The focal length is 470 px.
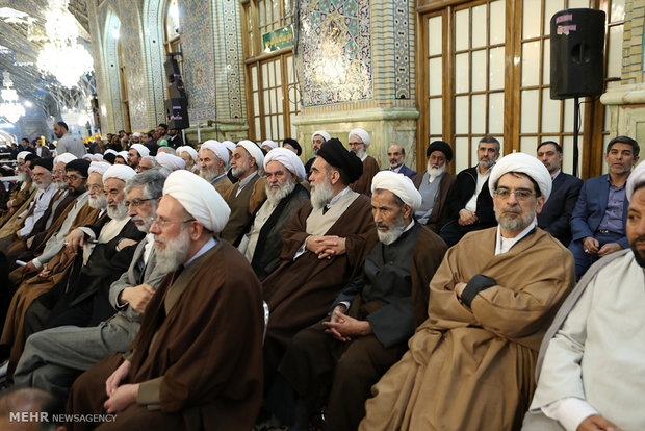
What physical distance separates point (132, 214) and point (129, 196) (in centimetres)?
11

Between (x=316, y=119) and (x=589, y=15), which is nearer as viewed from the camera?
(x=589, y=15)

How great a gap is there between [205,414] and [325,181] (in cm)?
177

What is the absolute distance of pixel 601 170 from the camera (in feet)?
14.5

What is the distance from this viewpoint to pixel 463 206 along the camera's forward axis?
4145mm

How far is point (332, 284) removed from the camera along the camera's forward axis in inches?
109

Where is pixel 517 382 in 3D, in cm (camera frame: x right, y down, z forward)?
(73, 63, 176)

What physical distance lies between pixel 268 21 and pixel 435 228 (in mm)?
6016

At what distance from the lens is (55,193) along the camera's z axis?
524 cm

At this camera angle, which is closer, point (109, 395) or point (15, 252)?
point (109, 395)

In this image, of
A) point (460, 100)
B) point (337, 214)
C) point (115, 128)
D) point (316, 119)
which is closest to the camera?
point (337, 214)

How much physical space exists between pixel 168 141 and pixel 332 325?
8.92m

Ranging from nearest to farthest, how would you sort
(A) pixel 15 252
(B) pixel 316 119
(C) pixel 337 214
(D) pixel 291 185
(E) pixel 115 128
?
1. (C) pixel 337 214
2. (D) pixel 291 185
3. (A) pixel 15 252
4. (B) pixel 316 119
5. (E) pixel 115 128

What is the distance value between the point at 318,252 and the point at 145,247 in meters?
0.98

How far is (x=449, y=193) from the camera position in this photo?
430 centimetres

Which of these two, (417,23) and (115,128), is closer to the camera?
(417,23)

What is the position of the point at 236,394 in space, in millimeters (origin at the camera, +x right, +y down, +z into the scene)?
(-309, 643, 1690)

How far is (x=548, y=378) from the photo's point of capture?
1572mm

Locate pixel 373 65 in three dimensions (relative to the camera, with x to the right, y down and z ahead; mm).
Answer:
(632, -1844, 5754)

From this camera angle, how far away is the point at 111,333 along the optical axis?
7.85ft

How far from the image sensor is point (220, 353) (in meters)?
1.64

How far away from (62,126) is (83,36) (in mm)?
14466

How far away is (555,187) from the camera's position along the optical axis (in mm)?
3635
